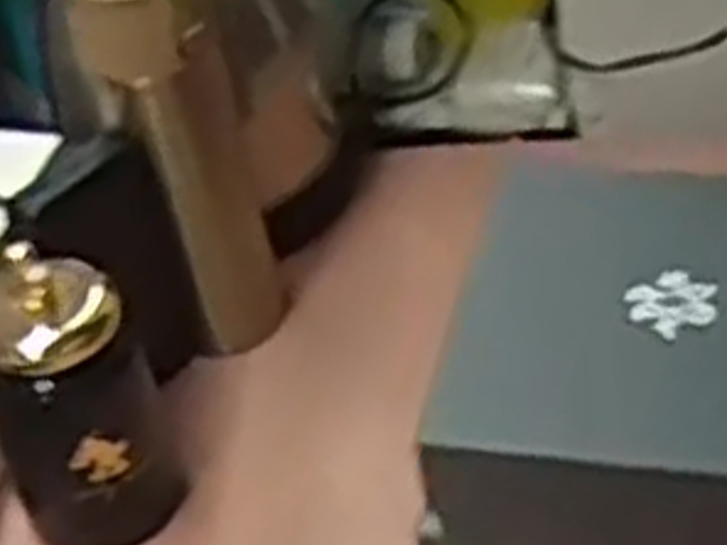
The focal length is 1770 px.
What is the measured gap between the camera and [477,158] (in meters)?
1.037

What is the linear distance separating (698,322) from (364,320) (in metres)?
0.313

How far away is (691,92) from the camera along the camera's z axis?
102.4 cm

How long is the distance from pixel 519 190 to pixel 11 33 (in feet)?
1.340

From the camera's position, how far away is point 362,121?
1069 millimetres

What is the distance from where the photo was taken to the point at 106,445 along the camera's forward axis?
32.65 inches

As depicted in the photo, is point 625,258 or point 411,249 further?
point 411,249

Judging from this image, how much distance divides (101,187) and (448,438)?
0.292 metres

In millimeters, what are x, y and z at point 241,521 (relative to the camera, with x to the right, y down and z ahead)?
(-60, 123, 881)

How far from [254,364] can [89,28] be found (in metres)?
0.204

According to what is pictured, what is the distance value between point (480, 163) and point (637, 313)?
37.0 centimetres

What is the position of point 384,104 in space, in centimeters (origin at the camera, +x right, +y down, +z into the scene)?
(1.3, -10.2, 107.3)

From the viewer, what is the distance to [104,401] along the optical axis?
0.832 metres

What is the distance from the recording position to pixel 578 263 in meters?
0.681

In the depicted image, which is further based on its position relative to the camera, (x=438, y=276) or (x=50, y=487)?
(x=438, y=276)

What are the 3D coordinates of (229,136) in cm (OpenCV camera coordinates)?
(-6.8, -6.9, 90.1)

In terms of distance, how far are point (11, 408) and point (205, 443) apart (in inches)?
5.07

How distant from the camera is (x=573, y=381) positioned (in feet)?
2.111

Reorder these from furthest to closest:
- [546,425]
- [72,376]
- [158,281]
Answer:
[158,281], [72,376], [546,425]

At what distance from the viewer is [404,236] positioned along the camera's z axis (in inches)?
38.58

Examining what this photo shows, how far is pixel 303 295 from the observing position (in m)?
0.967

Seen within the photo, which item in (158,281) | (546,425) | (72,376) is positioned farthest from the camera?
(158,281)

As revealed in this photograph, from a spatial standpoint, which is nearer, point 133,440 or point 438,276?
point 133,440
